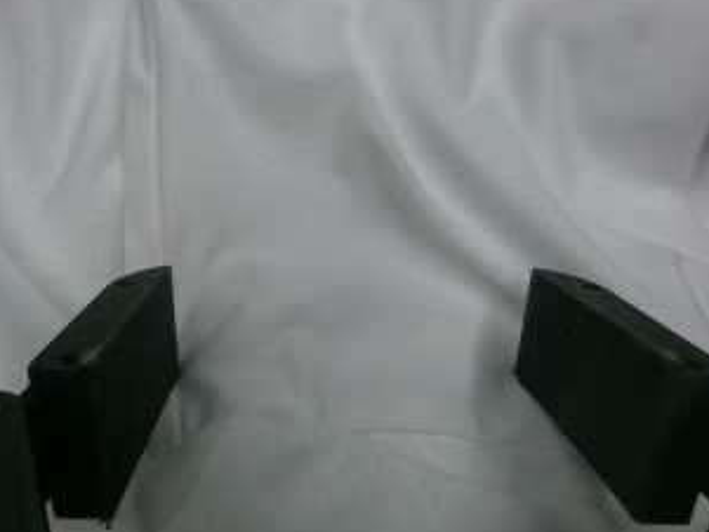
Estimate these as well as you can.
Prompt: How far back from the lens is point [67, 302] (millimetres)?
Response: Point [67, 302] sits about 105 millimetres away.

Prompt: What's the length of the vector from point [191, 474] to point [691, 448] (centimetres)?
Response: approx 7.8 centimetres

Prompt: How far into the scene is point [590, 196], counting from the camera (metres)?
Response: 0.137 metres or so.

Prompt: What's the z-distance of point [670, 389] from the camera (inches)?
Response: Point [670, 389] sits about 2.8 inches away.

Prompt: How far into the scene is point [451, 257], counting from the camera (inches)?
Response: Approximately 4.9 inches.

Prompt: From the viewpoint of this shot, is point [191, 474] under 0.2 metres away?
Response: Yes

